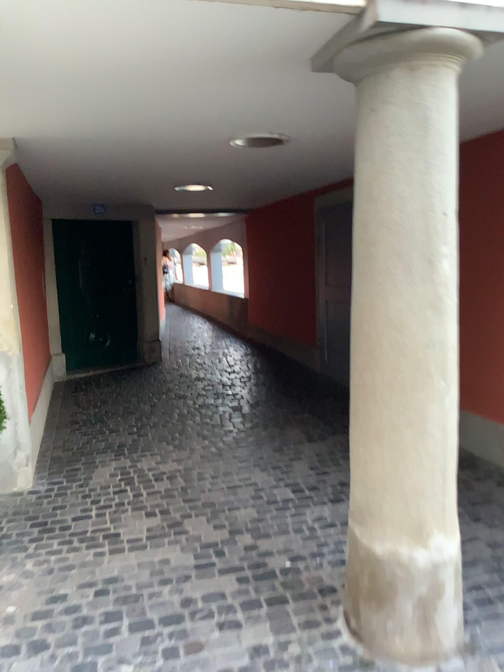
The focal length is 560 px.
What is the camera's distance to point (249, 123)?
3068 mm

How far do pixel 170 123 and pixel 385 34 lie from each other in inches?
58.5

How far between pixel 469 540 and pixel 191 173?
3.48 meters

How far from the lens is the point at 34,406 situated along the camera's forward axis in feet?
13.2

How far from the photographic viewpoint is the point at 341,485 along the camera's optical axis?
3.46m

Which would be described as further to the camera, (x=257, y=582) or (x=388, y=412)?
(x=257, y=582)

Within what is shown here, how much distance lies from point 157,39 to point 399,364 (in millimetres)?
1362

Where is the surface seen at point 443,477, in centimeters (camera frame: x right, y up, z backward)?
(69, -53, -198)

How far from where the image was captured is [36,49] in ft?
6.22

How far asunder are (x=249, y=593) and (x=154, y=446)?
196 cm

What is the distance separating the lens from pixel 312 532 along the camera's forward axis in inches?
114

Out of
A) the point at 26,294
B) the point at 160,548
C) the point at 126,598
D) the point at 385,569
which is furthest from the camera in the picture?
the point at 26,294

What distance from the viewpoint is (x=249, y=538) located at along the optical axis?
9.36 feet

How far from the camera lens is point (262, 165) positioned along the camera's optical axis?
14.9 ft

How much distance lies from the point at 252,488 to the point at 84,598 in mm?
1277

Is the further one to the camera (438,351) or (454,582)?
(454,582)

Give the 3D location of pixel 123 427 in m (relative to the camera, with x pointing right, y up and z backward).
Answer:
(-1.07, -0.83, -4.68)

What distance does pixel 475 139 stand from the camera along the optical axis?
3.74m

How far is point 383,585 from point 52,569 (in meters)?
1.54

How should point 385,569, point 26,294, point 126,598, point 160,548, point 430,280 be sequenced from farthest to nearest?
point 26,294, point 160,548, point 126,598, point 385,569, point 430,280

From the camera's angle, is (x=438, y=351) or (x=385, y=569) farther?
(x=385, y=569)

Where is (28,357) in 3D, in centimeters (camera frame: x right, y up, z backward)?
(-152, -19, -383)

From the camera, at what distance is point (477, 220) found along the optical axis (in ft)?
12.7
